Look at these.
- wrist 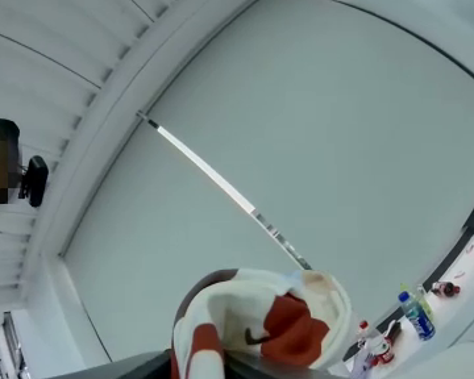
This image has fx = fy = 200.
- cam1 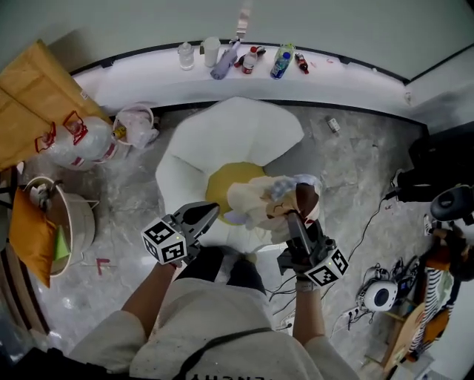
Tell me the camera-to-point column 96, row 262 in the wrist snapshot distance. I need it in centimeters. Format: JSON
{"estimate_cm": 163}
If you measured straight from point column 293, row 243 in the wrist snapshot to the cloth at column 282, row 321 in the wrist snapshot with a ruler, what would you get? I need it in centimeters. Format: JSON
{"estimate_cm": 108}
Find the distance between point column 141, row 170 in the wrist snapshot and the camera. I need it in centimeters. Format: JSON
{"estimate_cm": 172}
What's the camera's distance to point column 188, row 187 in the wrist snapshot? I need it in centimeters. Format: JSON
{"estimate_cm": 148}
